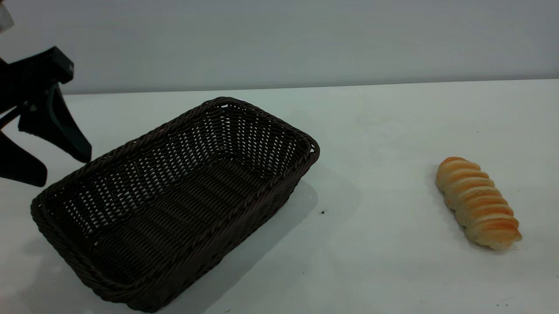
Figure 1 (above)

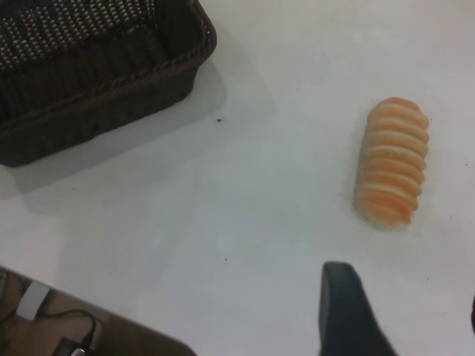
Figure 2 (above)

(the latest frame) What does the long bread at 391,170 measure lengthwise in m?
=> Along its longest axis, the long bread at 391,170 measures 0.141 m.
